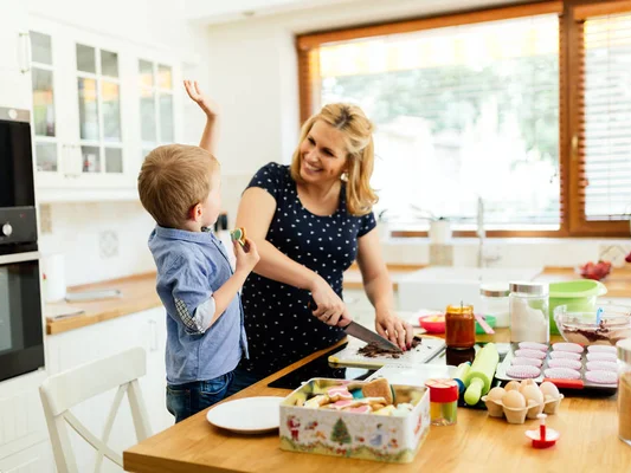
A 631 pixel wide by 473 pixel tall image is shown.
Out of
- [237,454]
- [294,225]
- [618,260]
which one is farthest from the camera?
[618,260]

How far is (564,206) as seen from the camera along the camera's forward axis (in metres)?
3.68

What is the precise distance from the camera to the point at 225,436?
4.06ft

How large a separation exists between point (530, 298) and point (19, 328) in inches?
64.5

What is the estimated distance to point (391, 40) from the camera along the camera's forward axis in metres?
4.01

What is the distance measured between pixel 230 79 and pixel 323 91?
0.56 m

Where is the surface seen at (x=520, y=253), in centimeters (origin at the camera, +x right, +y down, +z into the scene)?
(107, 9, 369)

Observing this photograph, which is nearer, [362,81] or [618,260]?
[618,260]

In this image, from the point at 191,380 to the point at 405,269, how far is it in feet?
7.79

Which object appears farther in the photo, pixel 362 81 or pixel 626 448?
pixel 362 81

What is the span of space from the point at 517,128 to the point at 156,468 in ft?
10.1

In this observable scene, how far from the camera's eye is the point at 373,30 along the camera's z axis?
3991 mm

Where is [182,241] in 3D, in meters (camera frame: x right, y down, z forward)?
(-0.29, 0.01, 1.54)

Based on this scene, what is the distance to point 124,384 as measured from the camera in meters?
1.77

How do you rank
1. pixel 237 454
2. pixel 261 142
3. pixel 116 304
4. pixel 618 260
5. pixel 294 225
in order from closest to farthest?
pixel 237 454
pixel 294 225
pixel 116 304
pixel 618 260
pixel 261 142

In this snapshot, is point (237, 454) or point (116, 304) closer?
point (237, 454)

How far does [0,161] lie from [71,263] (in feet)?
3.81

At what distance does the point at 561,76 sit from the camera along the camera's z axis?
3.63 m

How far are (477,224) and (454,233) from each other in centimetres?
27

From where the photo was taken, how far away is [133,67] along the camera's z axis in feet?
10.6

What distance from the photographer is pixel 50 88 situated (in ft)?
9.24

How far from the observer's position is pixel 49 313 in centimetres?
262

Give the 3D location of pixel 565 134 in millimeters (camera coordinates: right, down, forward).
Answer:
(1282, -526, 3634)
